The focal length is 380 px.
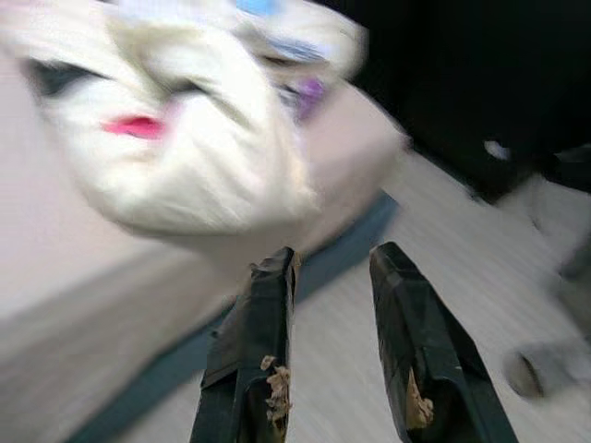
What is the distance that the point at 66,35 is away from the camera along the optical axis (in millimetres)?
635

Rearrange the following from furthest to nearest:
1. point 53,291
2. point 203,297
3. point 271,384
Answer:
point 203,297 → point 53,291 → point 271,384

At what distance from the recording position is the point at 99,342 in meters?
0.465

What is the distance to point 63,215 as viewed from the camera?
1.488 ft

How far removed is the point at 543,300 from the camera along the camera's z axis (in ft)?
3.110

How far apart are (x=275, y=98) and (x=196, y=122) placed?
9.8 cm

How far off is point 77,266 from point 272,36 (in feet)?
1.682

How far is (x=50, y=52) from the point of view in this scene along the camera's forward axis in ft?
1.979

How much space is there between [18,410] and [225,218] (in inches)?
13.38

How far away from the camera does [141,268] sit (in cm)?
44.4

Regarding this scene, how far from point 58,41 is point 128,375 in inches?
21.69

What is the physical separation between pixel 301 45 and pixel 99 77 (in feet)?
1.123

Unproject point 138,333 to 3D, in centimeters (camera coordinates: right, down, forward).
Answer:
(-21.1, 15.8, 50.0)

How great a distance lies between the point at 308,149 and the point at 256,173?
180mm

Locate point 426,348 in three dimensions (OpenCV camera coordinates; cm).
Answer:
(2.3, 2.4, 6.7)

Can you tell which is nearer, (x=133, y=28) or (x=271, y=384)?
(x=271, y=384)

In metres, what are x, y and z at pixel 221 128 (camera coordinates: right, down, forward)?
(-0.086, -0.101, 0.429)

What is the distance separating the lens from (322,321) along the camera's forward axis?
2.833ft

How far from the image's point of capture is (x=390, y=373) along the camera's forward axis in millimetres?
83

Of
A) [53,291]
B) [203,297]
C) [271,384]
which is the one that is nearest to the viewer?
[271,384]

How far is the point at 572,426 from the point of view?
0.771m

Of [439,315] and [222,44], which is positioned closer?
[439,315]
